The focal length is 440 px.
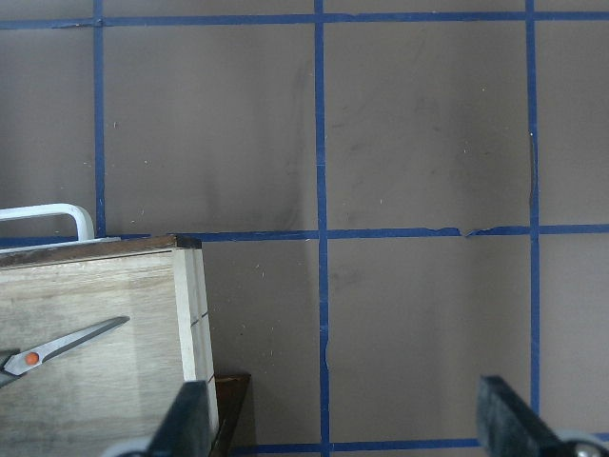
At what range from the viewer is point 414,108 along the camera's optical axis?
490 mm

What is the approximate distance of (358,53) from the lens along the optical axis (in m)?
0.49

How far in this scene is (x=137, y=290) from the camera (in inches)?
14.66

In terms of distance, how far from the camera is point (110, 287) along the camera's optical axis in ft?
1.22

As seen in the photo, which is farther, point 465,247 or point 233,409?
point 465,247

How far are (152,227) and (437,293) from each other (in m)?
0.33

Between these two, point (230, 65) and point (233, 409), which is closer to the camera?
point (233, 409)

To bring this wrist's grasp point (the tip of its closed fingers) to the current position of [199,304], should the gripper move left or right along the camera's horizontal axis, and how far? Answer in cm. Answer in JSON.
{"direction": "left", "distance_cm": 9.8}

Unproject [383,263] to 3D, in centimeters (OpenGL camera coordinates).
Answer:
(8.6, -3.7, -49.3)

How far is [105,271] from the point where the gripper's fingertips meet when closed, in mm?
281

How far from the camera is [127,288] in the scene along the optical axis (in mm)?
373

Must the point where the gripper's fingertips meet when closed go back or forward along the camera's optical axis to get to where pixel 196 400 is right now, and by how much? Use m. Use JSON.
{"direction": "back", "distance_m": 0.028}

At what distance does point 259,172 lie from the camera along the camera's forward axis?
488mm

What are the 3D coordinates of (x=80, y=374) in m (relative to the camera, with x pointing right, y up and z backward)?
(-0.187, -0.120, -0.366)

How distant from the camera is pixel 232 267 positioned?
49.0 cm

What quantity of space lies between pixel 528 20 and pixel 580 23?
0.196 ft

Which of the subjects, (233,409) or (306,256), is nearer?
(233,409)

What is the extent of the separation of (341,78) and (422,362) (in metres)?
0.33

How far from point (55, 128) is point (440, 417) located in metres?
0.53

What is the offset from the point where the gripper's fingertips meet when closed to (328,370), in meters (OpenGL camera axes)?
(0.014, -0.100, -0.333)

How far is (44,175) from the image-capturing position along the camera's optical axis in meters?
0.48

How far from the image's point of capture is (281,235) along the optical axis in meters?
0.49

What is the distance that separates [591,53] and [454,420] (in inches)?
17.32

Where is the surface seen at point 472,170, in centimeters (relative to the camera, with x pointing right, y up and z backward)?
(18.6, 6.6, -49.3)

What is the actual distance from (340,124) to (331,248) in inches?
5.45
